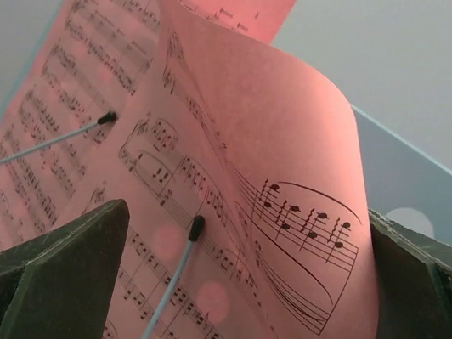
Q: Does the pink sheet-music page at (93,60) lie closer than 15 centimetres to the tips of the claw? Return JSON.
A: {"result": false}
